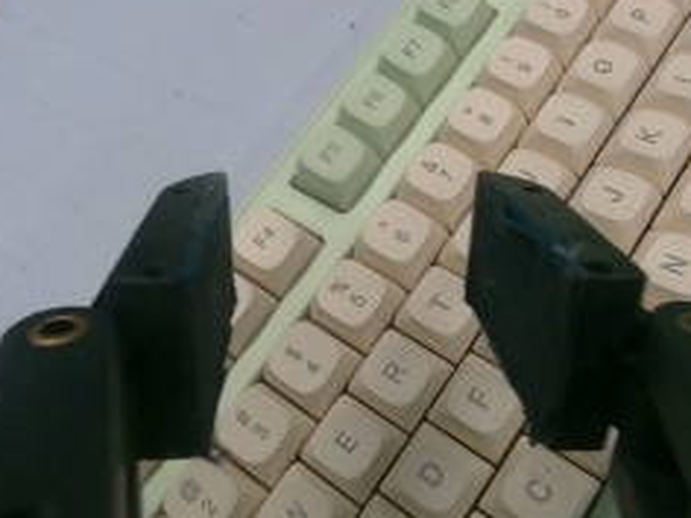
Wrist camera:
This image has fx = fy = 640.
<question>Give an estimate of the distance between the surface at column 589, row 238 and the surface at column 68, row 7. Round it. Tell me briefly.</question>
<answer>Roughly 0.29 meters.</answer>
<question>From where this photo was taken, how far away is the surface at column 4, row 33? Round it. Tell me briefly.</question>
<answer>Approximately 0.30 meters.</answer>
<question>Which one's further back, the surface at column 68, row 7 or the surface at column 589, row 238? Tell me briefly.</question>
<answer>It would be the surface at column 68, row 7.</answer>
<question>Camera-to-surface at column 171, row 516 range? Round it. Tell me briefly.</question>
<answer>About 0.14 meters from the camera.</answer>
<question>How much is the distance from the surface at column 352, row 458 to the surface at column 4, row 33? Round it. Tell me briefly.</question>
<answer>They're about 0.28 meters apart.</answer>
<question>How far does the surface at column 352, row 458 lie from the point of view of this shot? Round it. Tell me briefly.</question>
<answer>Roughly 0.14 meters from the viewpoint.</answer>
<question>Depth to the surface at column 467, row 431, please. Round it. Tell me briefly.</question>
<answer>I'd estimate 0.13 meters.</answer>
